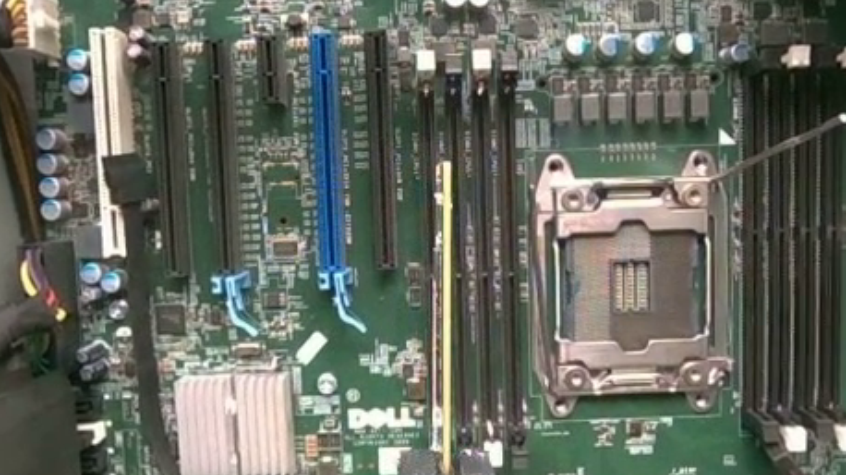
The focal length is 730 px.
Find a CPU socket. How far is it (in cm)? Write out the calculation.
Position in the image: (630, 250)
Edges: (627, 178), (633, 394)
Apparent size = √((633 - 627)² + (394 - 178)²) = 216 px
True size ≈ 8.4 cm
Distance = focal length · true size / apparent size = 730 · 8.4 / 216 = 28.4 cm
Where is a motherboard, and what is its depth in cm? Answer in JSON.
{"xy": [442, 145], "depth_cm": 28.1}
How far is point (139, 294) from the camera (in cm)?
28.3
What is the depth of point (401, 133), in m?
0.282
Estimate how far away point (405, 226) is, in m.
0.285
